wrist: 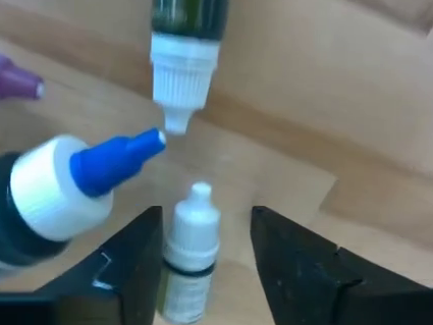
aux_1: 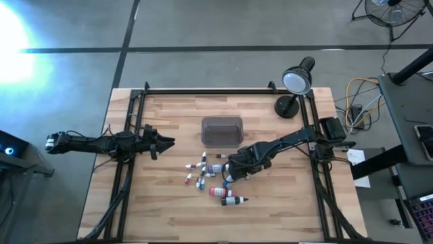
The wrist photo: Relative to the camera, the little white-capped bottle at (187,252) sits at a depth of 101 mm.
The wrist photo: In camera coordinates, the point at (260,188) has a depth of 113 mm.
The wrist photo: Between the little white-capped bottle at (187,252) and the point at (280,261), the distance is 31 mm.
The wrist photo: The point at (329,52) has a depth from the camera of 97 mm.
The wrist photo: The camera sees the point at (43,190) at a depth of 78 mm.
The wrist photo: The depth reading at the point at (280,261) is 83 mm.
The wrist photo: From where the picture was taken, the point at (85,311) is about 42 mm away.
